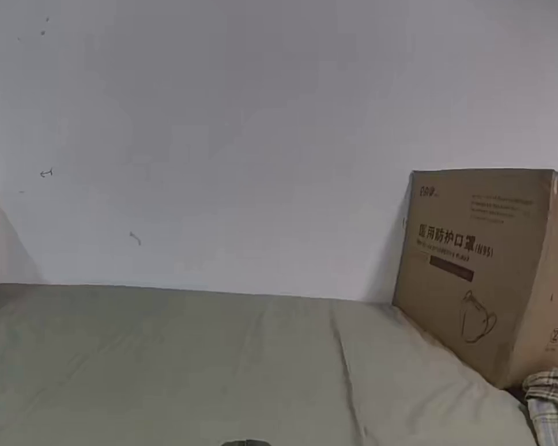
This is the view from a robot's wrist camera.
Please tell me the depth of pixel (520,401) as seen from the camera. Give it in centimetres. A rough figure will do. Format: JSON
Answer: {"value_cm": 51}
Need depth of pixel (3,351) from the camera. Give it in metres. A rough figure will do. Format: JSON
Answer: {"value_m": 0.46}
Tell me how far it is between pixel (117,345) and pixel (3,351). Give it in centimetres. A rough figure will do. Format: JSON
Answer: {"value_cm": 25}
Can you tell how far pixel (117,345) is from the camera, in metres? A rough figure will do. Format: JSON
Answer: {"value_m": 0.58}
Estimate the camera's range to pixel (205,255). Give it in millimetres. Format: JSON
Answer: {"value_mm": 1041}
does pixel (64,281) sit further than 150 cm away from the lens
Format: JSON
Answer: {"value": false}
